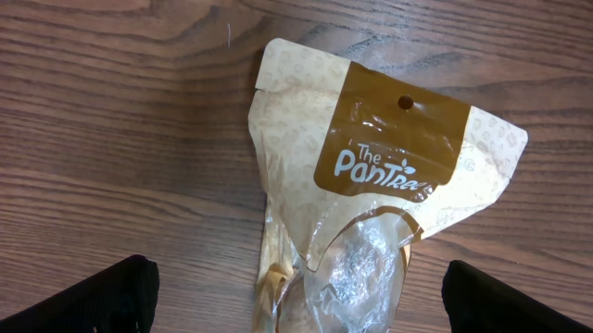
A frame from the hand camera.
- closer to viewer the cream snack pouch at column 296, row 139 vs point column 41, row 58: The cream snack pouch at column 296, row 139.
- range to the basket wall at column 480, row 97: Not in view.
